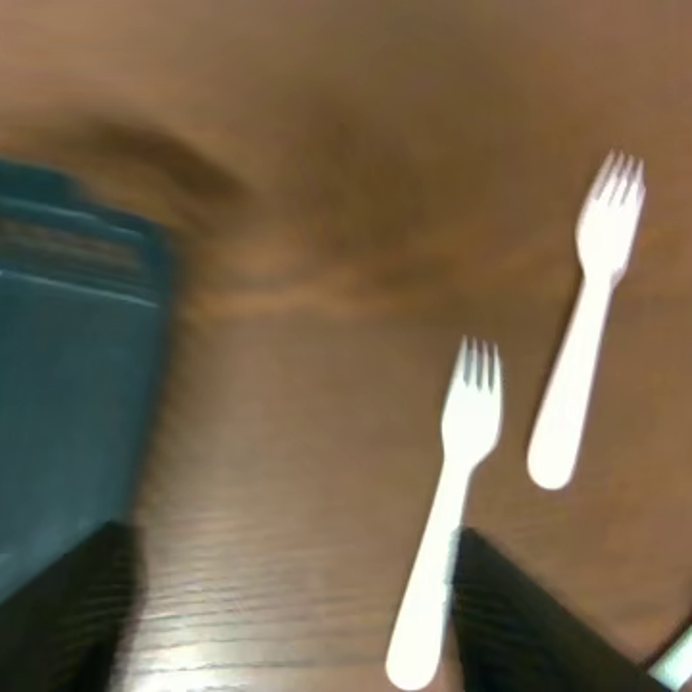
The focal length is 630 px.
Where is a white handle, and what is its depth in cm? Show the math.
Location: (566, 400)
Endpoints: (544, 486), (595, 281)
Span in pixels = sqrt((595 - 544)^2 + (486 - 281)^2) = 211 px
Physical span: about 10.6 cm
Depth = focal length * physical span / span in pixels = 630 * 10.6 / 211 = 31.6 cm
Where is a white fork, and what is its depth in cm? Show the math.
Location: (608, 222)
Endpoints: (542, 486), (624, 156)
Span in pixels = sqrt((624 - 542)^2 + (486 - 156)^2) = 340 px
Physical span: about 17.7 cm
Depth = focal length * physical span / span in pixels = 630 * 17.7 / 340 = 32.8 cm
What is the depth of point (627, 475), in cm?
30.1
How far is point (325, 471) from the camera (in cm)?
29.7
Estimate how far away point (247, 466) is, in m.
0.296
